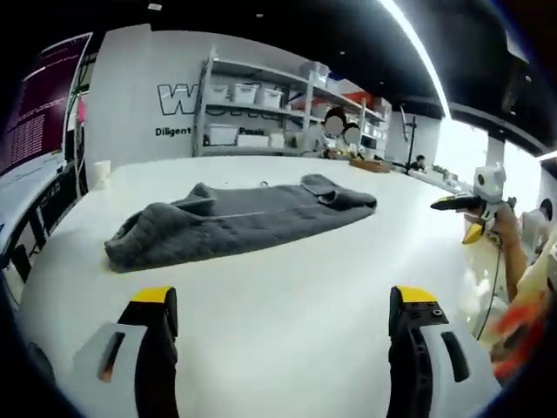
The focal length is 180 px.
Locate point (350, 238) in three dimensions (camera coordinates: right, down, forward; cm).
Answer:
(12.2, 5.3, 31.3)

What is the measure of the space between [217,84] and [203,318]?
9.338ft

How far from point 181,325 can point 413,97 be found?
6.056 metres

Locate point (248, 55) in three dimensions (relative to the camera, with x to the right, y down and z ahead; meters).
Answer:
(-0.535, -2.430, 2.145)

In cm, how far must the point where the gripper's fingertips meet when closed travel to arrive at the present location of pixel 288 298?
7.0

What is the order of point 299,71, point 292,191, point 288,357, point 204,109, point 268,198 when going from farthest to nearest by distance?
point 299,71 → point 204,109 → point 292,191 → point 268,198 → point 288,357

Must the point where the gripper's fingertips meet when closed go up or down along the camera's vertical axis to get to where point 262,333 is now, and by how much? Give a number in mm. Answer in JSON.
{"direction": "down", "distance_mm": 59}

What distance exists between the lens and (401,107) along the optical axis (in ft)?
5.049

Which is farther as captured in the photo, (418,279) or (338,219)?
(338,219)

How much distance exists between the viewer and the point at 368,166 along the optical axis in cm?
127.5

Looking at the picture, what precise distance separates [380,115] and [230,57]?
392.0 centimetres

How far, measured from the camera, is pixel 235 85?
1.781m

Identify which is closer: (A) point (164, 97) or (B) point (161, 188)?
(B) point (161, 188)

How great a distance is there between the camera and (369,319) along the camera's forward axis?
153mm

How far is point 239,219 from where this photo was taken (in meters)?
0.305

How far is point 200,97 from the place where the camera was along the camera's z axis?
204.2 centimetres

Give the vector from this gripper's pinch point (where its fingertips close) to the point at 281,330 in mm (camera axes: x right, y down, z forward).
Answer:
(2, 59, 16)

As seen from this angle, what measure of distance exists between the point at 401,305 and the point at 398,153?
615.4 cm

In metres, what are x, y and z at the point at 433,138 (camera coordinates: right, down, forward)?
(4.758, -2.210, 4.004)

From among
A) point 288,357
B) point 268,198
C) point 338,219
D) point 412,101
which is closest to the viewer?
point 288,357

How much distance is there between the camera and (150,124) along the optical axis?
5.966 feet

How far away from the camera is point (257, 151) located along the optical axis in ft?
8.971

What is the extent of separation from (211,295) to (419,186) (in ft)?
4.652

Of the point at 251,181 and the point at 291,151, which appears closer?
the point at 251,181

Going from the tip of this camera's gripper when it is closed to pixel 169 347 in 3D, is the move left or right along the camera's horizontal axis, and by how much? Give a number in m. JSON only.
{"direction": "left", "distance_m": 0.049}

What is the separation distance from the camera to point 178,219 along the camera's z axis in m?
0.233

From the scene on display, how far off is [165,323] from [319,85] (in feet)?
10.365
